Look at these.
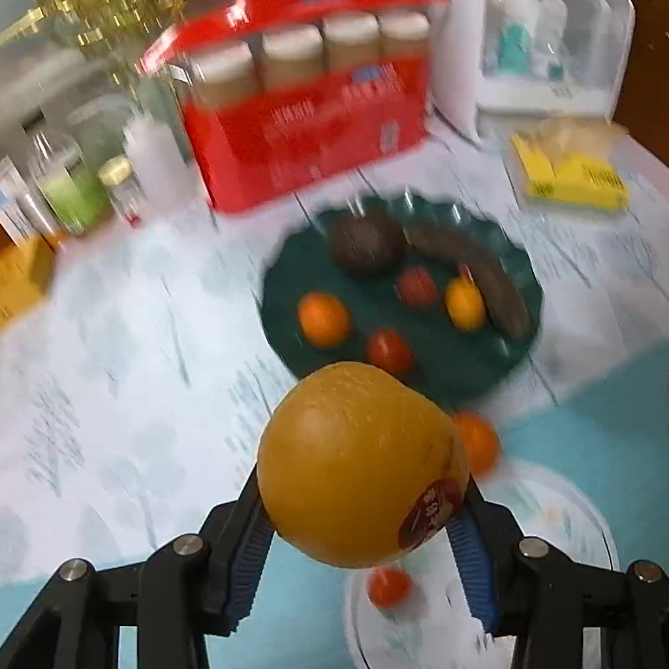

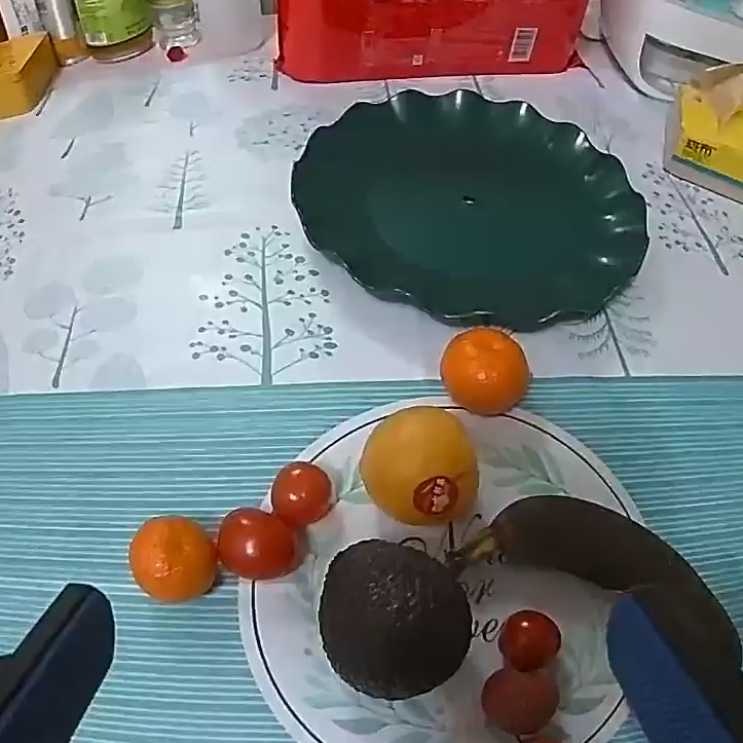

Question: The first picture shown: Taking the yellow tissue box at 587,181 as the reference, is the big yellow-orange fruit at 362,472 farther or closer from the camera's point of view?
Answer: Closer.

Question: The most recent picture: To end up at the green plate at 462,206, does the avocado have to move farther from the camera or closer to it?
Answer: Farther.

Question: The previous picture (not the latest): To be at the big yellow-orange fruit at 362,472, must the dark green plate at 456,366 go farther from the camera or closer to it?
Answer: Closer.

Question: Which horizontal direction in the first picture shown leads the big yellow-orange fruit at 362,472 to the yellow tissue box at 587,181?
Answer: Right.

